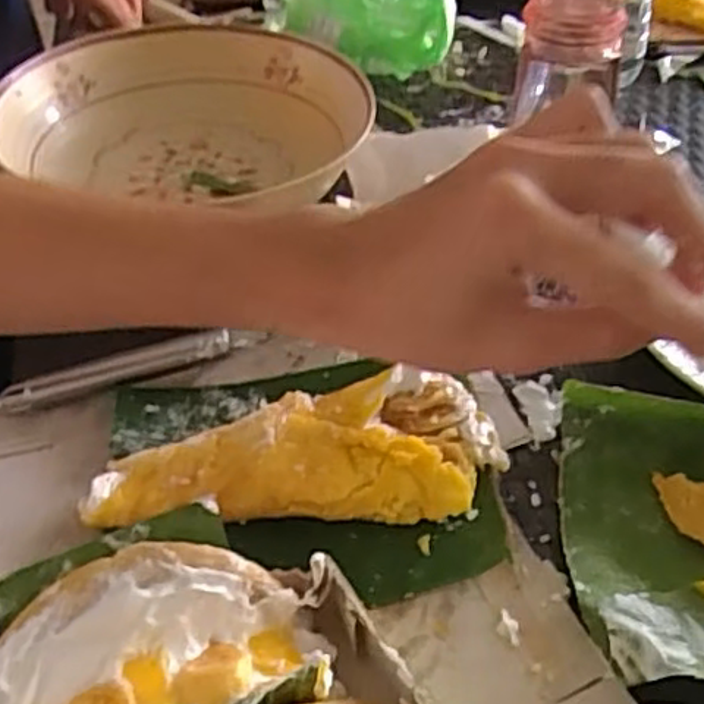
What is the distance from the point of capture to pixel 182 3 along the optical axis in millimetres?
914

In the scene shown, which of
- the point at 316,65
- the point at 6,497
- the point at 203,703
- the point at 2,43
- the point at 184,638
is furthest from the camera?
the point at 2,43

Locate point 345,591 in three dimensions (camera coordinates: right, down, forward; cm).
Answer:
(-0.1, 9.7, 37.3)

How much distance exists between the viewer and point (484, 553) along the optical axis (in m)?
0.420

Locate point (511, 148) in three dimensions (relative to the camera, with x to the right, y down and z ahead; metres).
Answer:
(0.051, -0.066, 0.286)

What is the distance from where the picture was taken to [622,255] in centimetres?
26.8

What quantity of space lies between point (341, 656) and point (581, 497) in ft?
0.482

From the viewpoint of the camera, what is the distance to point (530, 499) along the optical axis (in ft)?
1.488

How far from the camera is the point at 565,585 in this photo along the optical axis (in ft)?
1.344

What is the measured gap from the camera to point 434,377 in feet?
1.605

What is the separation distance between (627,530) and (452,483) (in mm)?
90

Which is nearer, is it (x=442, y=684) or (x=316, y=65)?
(x=442, y=684)

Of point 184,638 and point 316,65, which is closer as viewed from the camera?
point 184,638

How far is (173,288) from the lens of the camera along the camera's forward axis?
34.1 centimetres

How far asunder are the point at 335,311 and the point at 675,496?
0.737 feet

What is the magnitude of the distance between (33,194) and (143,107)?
1.217 feet

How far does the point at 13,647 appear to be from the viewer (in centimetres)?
33.9

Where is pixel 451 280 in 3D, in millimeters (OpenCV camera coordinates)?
(33, -23, 294)

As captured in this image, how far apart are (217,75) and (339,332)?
46.2 centimetres

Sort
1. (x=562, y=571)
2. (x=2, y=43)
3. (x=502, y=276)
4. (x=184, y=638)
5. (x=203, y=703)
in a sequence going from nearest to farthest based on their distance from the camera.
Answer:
(x=502, y=276)
(x=203, y=703)
(x=184, y=638)
(x=562, y=571)
(x=2, y=43)

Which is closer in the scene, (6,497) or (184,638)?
(184,638)

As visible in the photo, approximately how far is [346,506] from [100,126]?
39.9 cm

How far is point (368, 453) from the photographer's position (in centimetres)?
44.9
